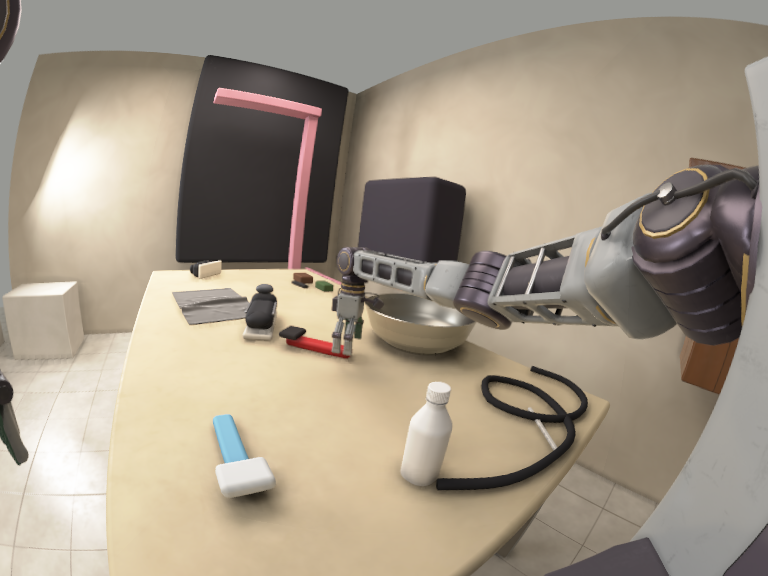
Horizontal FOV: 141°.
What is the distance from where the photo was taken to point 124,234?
6.621 feet

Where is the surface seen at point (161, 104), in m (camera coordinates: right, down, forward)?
(-1.952, -1.610, 1.906)

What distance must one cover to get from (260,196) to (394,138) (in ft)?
4.159

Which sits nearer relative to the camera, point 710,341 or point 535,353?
point 710,341

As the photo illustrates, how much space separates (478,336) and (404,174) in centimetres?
143.4

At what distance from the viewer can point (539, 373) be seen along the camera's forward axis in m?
0.846

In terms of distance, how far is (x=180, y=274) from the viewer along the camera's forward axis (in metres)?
1.544

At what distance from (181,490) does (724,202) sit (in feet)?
2.019

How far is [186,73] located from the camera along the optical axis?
194.0 centimetres

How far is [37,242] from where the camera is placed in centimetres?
145.6

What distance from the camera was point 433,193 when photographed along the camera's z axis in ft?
5.639

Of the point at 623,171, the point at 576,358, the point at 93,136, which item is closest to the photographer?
the point at 623,171

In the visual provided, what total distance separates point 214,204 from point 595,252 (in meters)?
2.535

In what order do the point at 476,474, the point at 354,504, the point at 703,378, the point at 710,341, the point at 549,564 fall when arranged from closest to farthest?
the point at 710,341, the point at 354,504, the point at 476,474, the point at 703,378, the point at 549,564

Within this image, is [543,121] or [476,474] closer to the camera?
[476,474]

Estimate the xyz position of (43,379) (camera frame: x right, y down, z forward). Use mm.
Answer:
(-2351, 632, 1145)

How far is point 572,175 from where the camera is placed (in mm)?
1395

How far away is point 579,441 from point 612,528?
3.477ft

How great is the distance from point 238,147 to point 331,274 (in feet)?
5.630

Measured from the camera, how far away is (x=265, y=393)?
2.010 feet

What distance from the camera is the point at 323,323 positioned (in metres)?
1.112

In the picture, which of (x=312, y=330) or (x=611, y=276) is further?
(x=312, y=330)

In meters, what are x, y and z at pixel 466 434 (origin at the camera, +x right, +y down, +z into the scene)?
(0.164, 0.290, 0.557)
